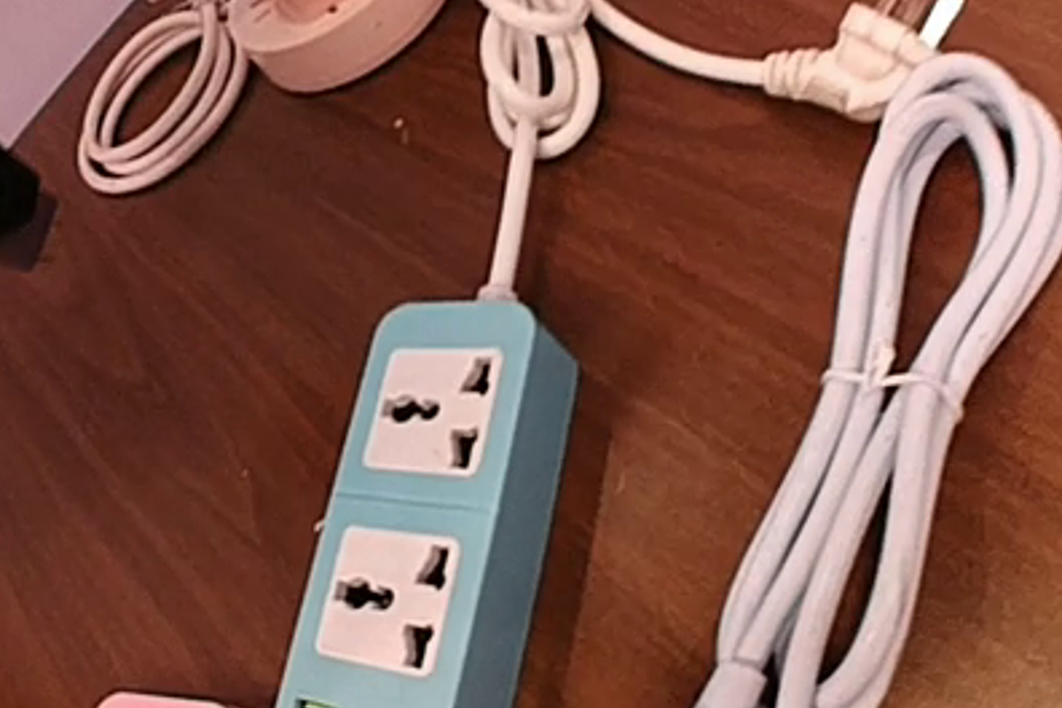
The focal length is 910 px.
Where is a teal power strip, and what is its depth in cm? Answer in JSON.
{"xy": [411, 631], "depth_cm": 20.8}
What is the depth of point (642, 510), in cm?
22.4
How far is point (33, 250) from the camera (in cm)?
27.0
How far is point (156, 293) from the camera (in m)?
0.361
